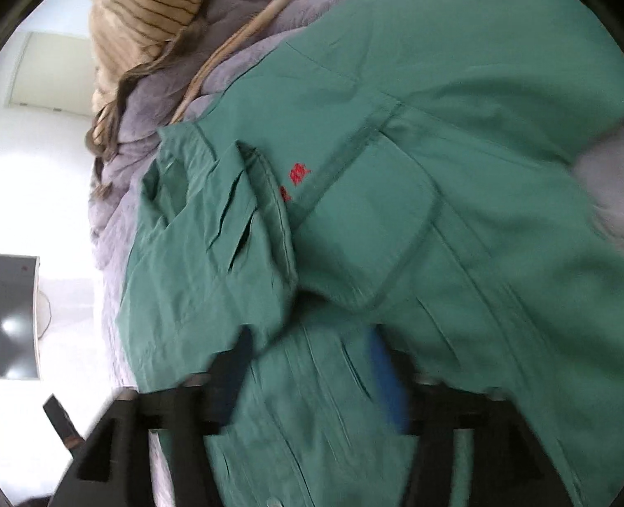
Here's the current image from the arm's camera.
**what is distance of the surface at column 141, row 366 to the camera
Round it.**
9 inches

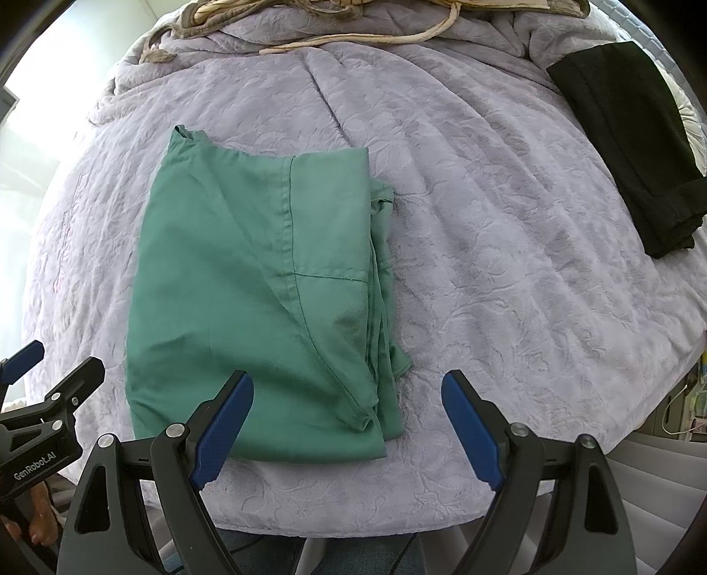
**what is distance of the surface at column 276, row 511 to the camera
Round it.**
6 inches

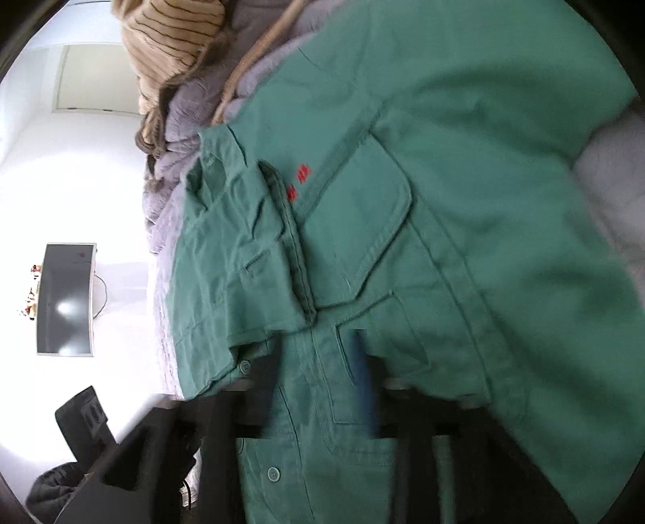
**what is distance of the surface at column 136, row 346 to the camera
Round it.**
45 inches

